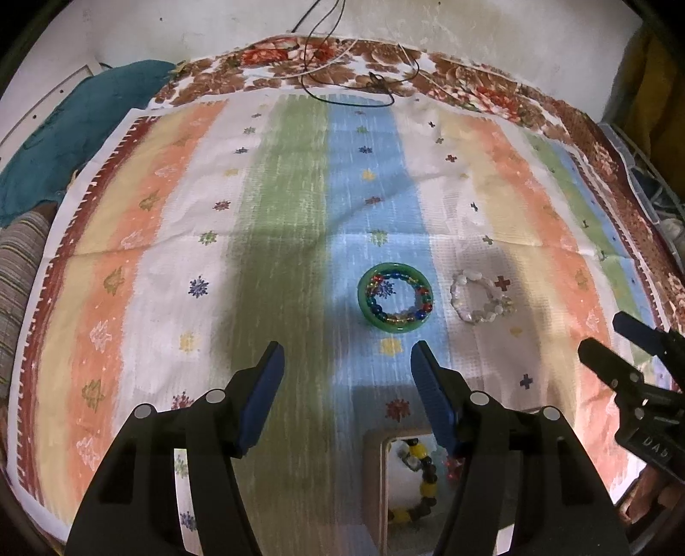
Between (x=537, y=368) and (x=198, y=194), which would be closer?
(x=537, y=368)

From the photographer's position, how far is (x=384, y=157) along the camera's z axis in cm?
35.6

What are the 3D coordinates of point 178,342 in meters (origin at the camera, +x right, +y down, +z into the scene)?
(-0.156, 0.057, 0.203)

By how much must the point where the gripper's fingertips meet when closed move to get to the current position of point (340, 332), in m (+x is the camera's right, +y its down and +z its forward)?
(-0.006, 0.010, 0.100)

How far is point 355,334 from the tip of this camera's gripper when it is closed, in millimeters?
101

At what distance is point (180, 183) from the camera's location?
30.2 cm

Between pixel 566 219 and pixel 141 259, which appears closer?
pixel 141 259

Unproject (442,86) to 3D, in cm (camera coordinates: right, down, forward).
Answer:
(25.3, -52.2, 52.5)

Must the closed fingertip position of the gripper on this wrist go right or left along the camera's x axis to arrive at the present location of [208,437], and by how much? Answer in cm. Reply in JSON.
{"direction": "left", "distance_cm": 3.9}

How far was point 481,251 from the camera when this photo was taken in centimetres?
28.3

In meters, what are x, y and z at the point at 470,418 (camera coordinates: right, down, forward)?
(0.039, 0.043, 0.069)

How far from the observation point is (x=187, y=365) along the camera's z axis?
7.68 inches

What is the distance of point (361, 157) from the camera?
350 millimetres

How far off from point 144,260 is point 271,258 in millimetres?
160

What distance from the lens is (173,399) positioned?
0.177 m

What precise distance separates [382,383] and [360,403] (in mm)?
26

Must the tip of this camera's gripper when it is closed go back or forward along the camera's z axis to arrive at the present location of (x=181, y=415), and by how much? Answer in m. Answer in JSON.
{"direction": "back", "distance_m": 0.063}

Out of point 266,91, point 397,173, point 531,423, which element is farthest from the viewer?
point 266,91

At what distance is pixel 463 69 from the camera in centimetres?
53.9

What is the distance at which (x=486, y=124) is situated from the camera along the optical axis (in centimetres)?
47.8

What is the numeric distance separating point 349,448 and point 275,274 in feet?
0.567

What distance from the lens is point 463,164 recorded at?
36.3cm

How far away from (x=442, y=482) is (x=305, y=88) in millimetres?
693

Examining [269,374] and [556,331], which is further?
[556,331]

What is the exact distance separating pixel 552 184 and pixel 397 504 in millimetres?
609

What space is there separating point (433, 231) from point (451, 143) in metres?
0.231

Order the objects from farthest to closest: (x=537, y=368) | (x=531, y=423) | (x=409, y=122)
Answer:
(x=409, y=122) → (x=537, y=368) → (x=531, y=423)
